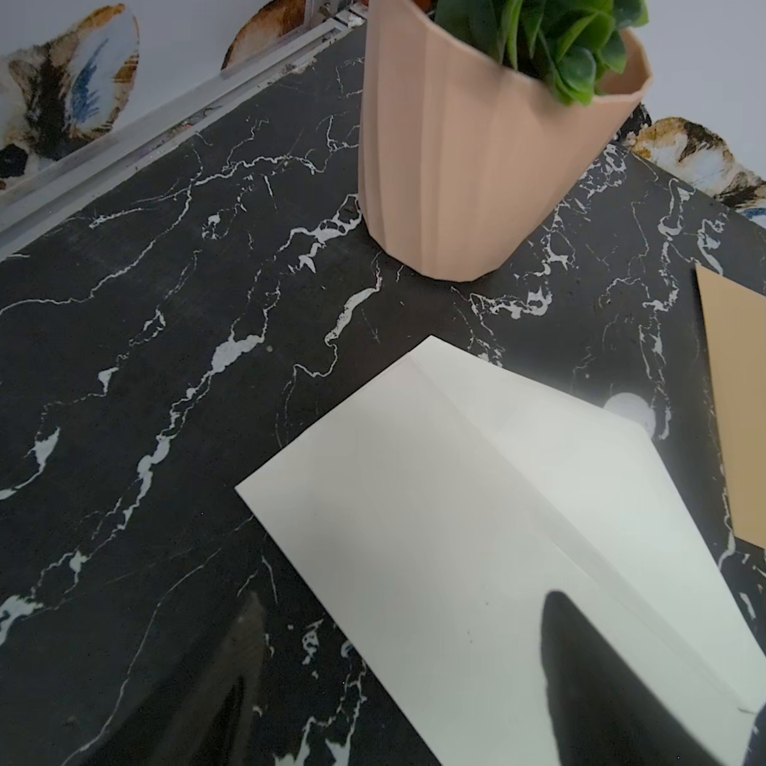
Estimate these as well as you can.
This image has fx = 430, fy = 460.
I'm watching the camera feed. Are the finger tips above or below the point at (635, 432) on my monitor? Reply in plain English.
In the picture, the finger tips are below the point at (635, 432).

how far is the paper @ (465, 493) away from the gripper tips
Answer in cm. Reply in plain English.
The gap is 10.9cm.

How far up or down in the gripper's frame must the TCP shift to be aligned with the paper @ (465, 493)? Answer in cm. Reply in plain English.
The gripper should go 4.9cm down.

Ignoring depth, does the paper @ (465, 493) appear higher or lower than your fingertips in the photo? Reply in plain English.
The paper @ (465, 493) is higher in the photo.

